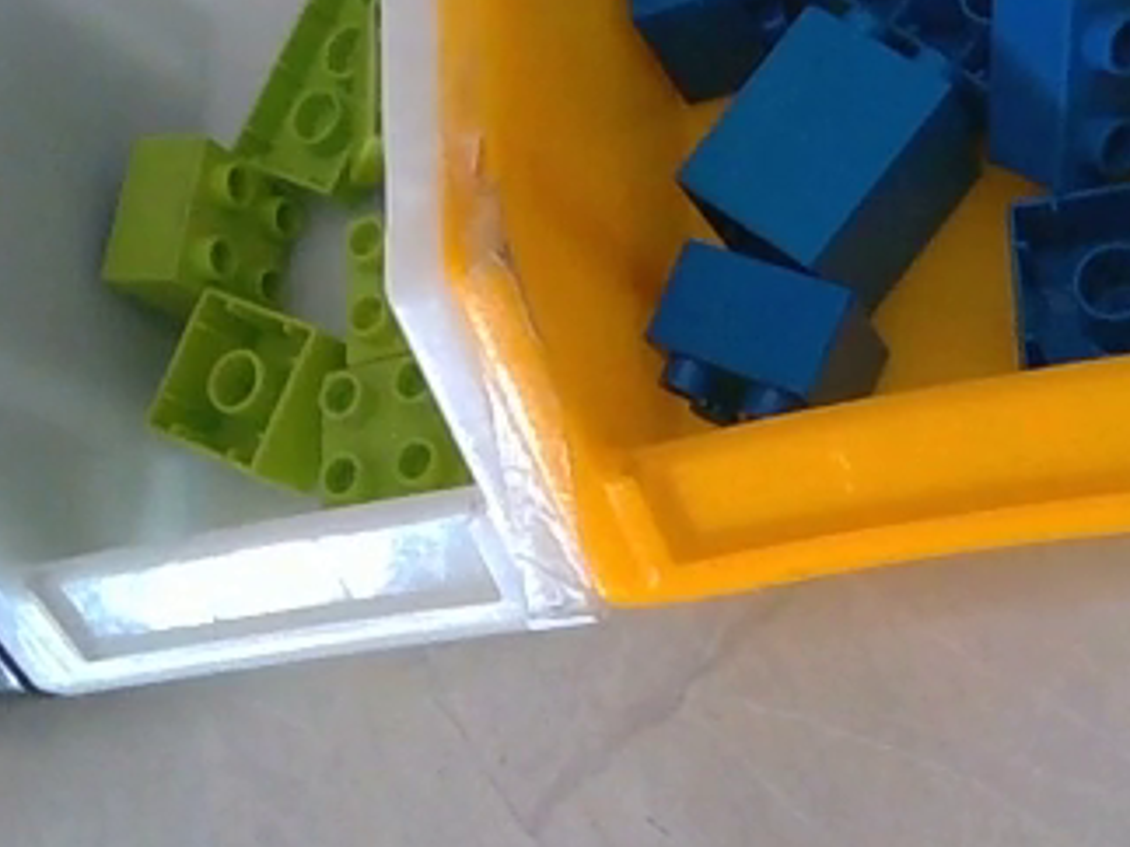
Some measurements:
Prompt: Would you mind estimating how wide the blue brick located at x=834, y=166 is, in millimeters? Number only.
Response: 43

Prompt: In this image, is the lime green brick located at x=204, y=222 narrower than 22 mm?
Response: nope

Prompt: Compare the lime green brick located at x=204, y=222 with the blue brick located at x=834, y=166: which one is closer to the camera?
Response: blue brick

